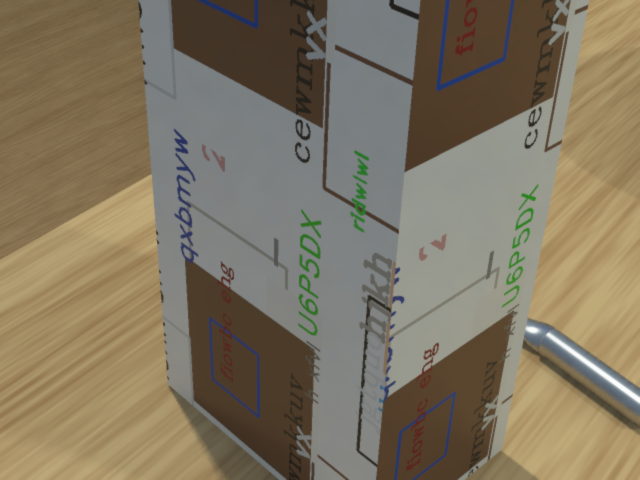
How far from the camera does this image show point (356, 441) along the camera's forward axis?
0.273m

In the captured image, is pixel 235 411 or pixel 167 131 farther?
pixel 235 411

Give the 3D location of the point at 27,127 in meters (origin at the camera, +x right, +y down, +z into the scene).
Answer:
(-0.593, -0.228, 2.051)

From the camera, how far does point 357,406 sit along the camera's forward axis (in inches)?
10.49

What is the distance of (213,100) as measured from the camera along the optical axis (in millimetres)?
260

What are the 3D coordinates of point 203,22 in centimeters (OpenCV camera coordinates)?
(-2.9, -5.4, 25.0)

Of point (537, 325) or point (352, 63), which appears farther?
point (537, 325)

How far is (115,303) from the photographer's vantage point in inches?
15.14

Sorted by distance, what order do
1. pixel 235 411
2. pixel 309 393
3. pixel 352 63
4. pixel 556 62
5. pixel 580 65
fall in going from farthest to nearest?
pixel 580 65 → pixel 235 411 → pixel 309 393 → pixel 556 62 → pixel 352 63

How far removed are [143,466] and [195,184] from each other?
96 mm

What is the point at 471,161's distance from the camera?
23.5 cm

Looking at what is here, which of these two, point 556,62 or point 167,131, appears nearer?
point 556,62

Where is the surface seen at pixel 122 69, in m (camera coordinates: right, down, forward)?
(-0.445, -0.384, 2.278)

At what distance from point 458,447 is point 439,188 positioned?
0.105 metres

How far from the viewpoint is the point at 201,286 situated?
0.304 m

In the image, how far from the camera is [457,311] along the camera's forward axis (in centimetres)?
26.3

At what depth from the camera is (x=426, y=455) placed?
290 millimetres

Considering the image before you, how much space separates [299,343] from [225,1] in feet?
0.306

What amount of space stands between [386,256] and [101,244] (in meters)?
0.210

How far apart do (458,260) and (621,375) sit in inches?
4.84

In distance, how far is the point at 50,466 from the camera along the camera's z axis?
1.043 ft

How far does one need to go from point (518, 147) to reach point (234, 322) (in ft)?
0.330

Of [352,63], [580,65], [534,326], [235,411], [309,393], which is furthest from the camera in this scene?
[580,65]
